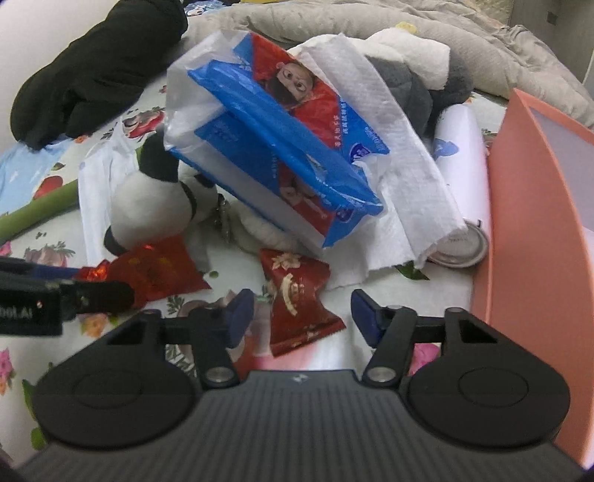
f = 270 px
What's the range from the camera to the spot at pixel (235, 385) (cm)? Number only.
5.4
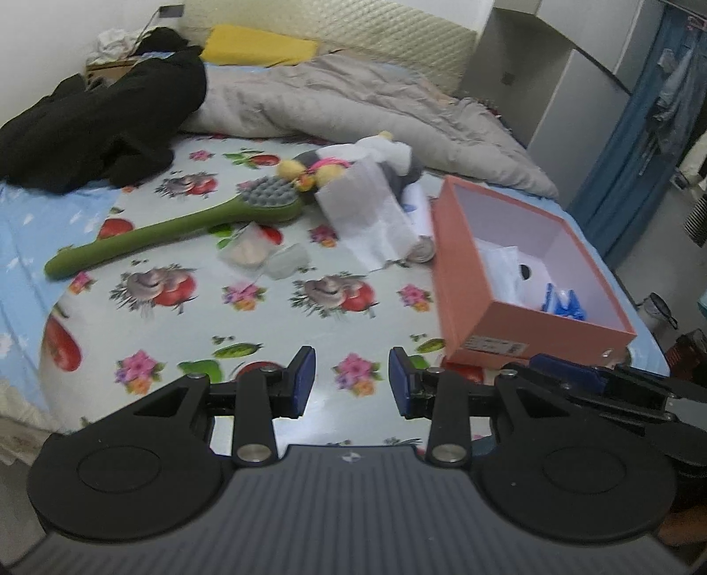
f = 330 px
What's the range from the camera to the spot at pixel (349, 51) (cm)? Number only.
165.4
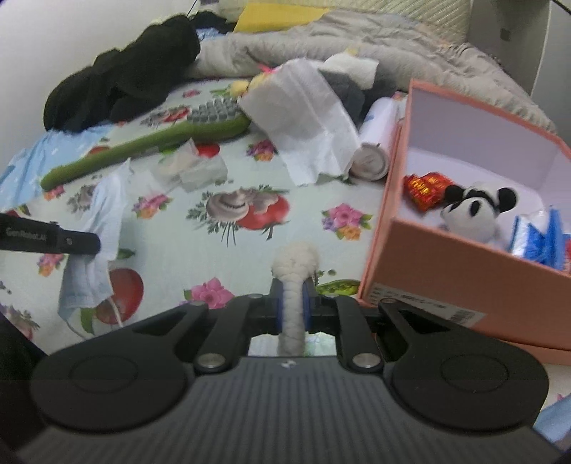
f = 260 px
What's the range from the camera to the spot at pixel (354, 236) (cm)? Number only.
28.2
